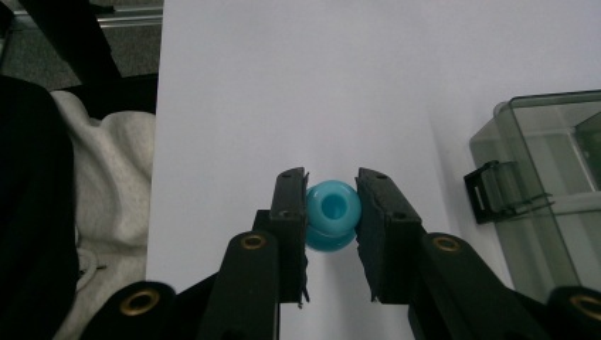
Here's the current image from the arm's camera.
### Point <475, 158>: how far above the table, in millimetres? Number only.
0

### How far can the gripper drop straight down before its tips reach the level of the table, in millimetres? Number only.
60

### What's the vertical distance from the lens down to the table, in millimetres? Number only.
168

